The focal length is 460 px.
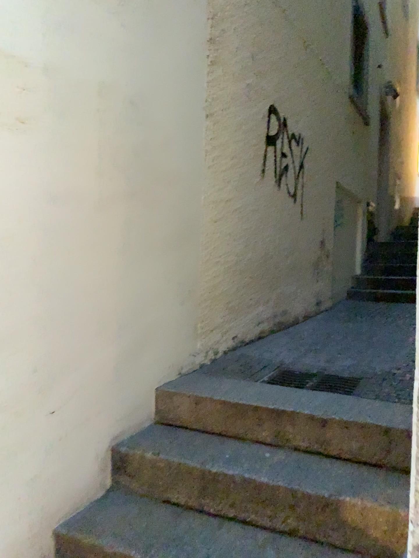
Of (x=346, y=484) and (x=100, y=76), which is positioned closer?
(x=346, y=484)

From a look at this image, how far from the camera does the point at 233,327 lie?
126 inches

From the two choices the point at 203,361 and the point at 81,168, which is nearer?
the point at 81,168

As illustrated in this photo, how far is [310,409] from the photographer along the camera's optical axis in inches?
80.4

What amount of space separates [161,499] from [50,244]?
3.66ft

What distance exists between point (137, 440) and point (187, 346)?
68 cm

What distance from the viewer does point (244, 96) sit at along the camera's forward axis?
320cm

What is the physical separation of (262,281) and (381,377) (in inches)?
49.4

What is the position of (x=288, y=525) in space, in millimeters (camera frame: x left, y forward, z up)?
(-283, 1657, -902)

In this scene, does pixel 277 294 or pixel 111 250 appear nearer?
pixel 111 250

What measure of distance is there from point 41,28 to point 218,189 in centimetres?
147

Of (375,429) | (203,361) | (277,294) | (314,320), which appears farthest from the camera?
(314,320)

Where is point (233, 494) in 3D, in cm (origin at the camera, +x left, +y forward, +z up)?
(-9, 176, -84)

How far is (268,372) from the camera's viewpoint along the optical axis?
2.76m

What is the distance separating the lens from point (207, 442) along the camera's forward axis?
2.11m

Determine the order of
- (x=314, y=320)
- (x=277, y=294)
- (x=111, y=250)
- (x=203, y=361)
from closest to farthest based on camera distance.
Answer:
(x=111, y=250)
(x=203, y=361)
(x=277, y=294)
(x=314, y=320)

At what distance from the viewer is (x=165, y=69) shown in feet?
7.77

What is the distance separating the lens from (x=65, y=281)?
71.1 inches

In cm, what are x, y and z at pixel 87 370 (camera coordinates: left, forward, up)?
(50, 193, -41)

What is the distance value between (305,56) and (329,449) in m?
3.71

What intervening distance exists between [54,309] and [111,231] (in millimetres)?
458

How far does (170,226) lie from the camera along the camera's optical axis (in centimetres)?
246

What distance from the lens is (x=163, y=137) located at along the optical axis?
7.80 feet
